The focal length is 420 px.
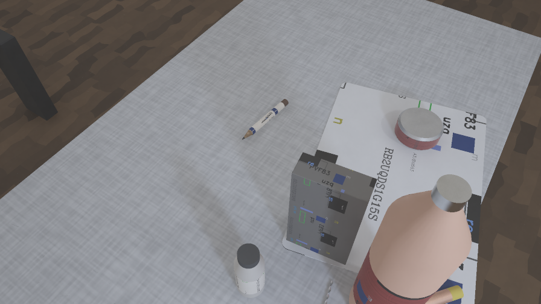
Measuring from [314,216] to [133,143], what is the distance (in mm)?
402

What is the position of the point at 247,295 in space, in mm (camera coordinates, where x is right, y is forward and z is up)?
(-34, 613, -211)

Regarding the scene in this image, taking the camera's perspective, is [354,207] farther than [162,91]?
No

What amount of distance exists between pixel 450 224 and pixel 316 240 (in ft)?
0.90

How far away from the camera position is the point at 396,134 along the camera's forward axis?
2.620ft

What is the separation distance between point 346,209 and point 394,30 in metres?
0.65

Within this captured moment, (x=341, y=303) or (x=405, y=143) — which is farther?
(x=405, y=143)

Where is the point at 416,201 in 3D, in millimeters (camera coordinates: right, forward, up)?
(141, 402, -48)

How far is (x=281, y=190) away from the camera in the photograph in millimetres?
734

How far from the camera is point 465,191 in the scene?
36.5 centimetres

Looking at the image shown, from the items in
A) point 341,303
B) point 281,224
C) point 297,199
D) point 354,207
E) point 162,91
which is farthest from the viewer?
point 162,91

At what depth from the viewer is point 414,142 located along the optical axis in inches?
30.33

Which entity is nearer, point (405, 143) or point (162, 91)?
point (405, 143)

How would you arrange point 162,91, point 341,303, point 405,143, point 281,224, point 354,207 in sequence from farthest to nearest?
point 162,91, point 405,143, point 281,224, point 341,303, point 354,207

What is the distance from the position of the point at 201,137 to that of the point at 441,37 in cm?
62.6

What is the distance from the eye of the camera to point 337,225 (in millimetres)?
570

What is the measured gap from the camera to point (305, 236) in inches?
25.01

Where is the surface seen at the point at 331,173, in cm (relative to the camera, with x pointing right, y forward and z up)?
(7.7, 52.5, -2.7)

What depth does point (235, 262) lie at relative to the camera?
0.57m

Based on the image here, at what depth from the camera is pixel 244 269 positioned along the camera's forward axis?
552mm

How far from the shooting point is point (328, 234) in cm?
60.0

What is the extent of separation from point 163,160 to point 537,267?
4.036 feet

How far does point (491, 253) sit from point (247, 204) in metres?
1.02
